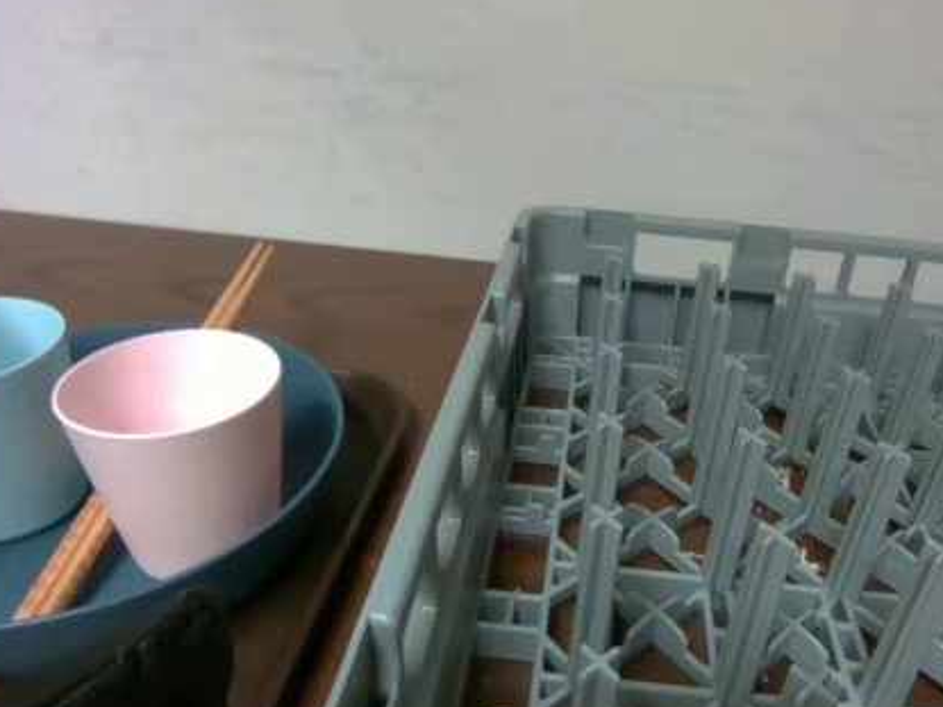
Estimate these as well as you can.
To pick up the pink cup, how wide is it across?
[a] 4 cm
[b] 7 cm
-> [b] 7 cm
